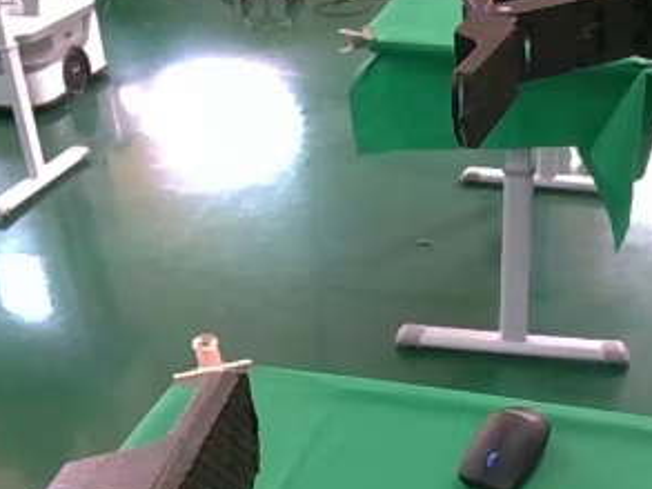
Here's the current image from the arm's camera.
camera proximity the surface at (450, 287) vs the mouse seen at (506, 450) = mouse seen at (506, 450)
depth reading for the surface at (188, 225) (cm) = 313
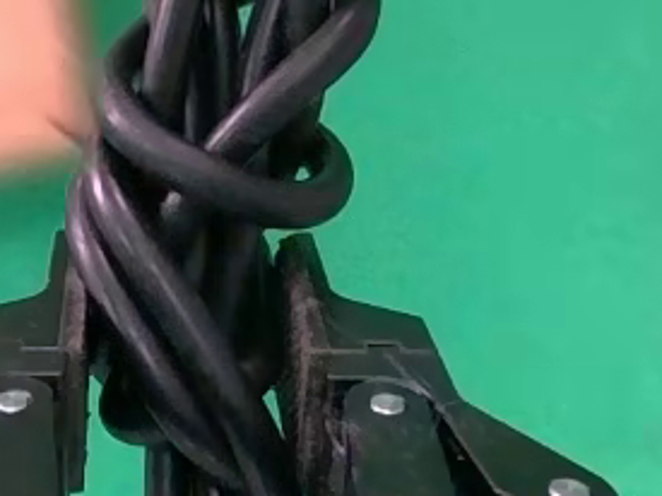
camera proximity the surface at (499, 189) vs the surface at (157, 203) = surface at (157, 203)
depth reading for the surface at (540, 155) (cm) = 36
